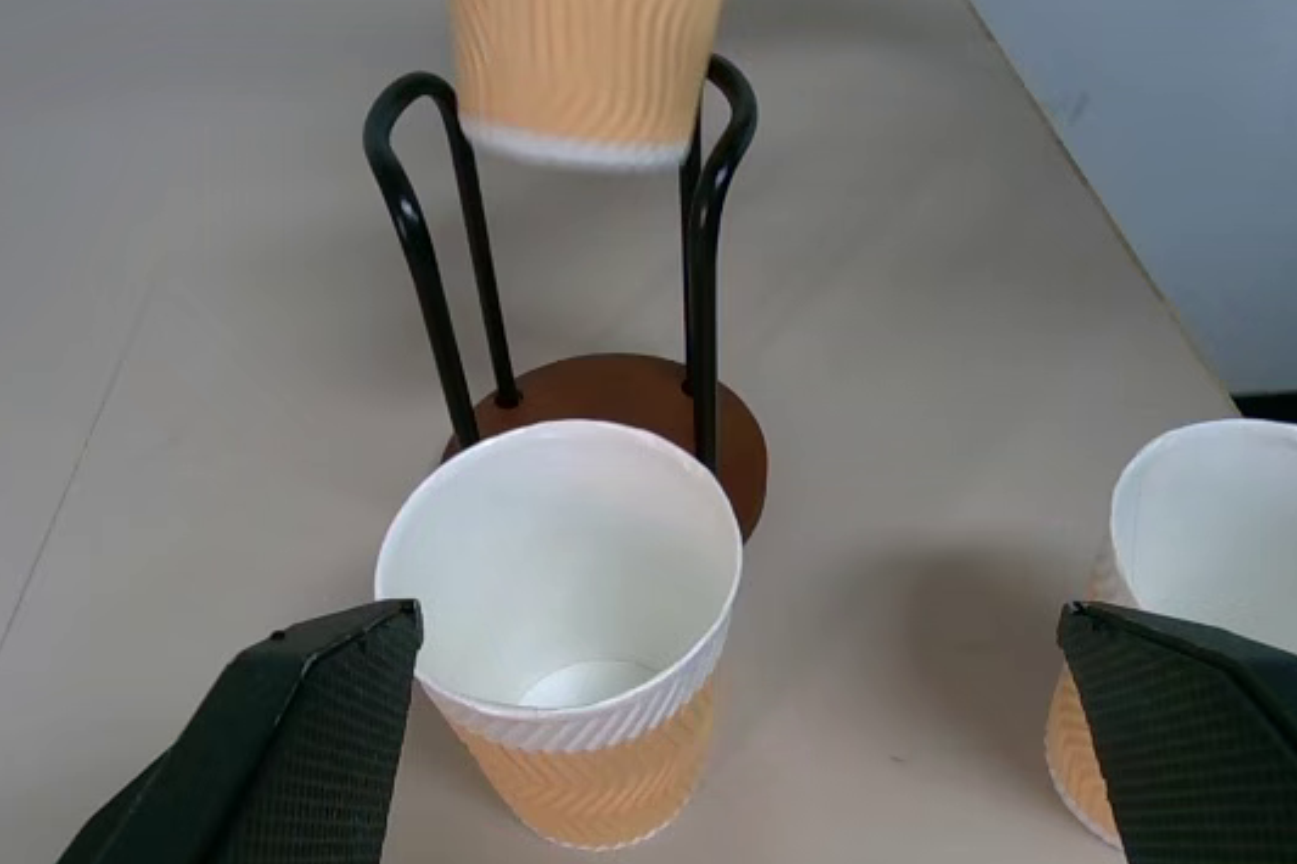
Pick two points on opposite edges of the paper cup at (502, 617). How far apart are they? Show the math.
True size ≈ 6.8 cm
Endpoints: (376, 593), (718, 658)
Apparent size = √((718 − 376)² + (658 − 593)²) = 348 px
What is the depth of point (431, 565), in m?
0.202
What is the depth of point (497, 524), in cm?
21.6
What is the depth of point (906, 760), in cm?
25.0
